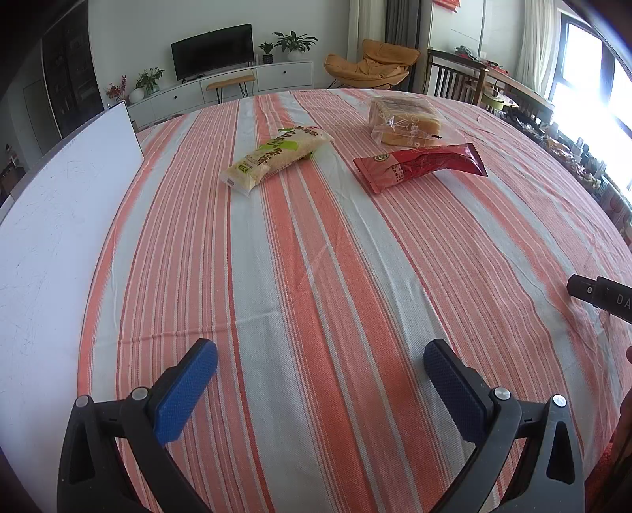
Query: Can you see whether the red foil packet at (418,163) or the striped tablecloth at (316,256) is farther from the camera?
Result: red foil packet
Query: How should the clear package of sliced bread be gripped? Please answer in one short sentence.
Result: It should be gripped gently, with light pressure, so that the soft contents are not crushed.
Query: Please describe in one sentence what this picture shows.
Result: Two dark gripper jaws extend over a table covered with a striped cloth on which several packaged items lie, with a living room in the background.
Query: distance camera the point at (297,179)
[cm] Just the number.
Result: 19.5
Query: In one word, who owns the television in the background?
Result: Unknown
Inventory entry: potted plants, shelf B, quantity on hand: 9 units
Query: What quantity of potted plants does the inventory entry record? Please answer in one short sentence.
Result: The entry records 9 units.
